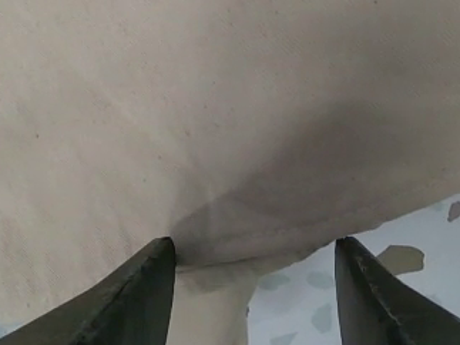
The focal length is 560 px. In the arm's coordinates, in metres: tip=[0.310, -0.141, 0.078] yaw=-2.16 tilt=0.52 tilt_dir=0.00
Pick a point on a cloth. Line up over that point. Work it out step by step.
Cloth: at (244, 33)
Spot straight below the gripper: (256, 244)
Gap right in the picture: about 0.001 m
Gap up in the picture: about 0.057 m
Picture right, in the arm's axes = (cos(yaw), sin(yaw)) = (cos(-2.16), sin(-2.16)) = (-0.556, -0.831)
Picture up, in the arm's axes = (-sin(yaw), cos(yaw)) = (0.831, -0.556)
Move = gap right * picture right + gap up * picture up = 0.001 * (-0.556, -0.831) + 0.057 * (0.831, -0.556) = (0.047, -0.033) m
Target = tip + move = (0.310, -0.141) + (0.047, -0.033) = (0.357, -0.174) m
Length of the move = sqrt(0.047^2 + (-0.033)^2) = 0.057 m
Lined up before the move (within 0.02 m)? 0.057 >= 0.02, so no
